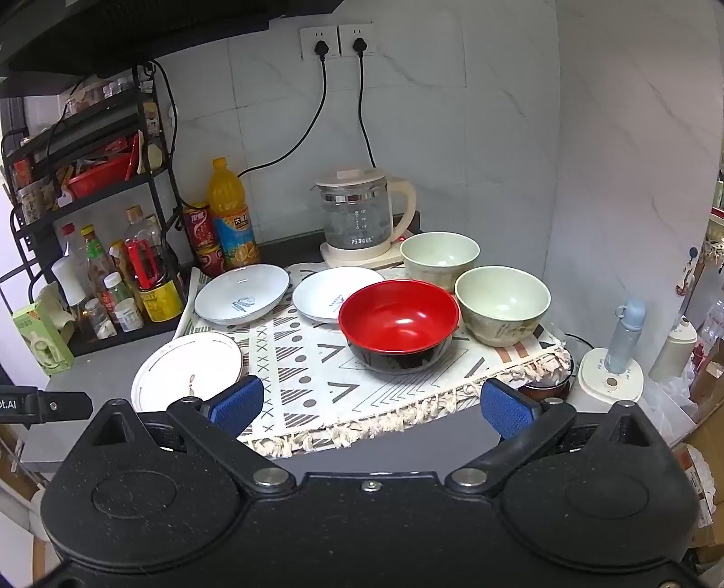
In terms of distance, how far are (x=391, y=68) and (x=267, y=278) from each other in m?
0.571

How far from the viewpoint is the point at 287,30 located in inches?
21.51

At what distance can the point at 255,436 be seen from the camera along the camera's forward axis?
38.6cm

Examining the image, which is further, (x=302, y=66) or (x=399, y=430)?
(x=302, y=66)

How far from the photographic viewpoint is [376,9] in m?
0.574

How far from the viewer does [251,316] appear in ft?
1.872

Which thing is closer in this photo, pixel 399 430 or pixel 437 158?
pixel 399 430

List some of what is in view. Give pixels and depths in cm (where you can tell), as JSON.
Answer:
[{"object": "smaller white dish", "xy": [330, 294], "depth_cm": 64.0}, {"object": "flat white flower plate", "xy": [188, 370], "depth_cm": 48.6}, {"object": "patterned cloth", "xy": [307, 367], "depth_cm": 48.9}, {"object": "glass kettle", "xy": [362, 217]}, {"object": "red-and-black bowl", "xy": [398, 324], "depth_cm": 52.1}, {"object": "deep white plate", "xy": [241, 294], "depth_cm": 67.0}]

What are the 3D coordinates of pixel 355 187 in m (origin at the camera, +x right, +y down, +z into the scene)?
(-0.029, -0.210, 0.622)

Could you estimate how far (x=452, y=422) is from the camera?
1.468 ft

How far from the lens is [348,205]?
25.24 inches

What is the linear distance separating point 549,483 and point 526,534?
0.015 meters

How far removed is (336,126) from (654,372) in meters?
1.140

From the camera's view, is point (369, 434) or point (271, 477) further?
point (369, 434)

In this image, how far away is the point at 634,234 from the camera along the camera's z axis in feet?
2.428

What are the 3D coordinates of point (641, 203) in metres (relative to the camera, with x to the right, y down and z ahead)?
(0.752, -0.262, 0.683)

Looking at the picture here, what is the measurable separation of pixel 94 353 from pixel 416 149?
0.912 metres

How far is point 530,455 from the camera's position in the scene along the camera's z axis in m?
0.062
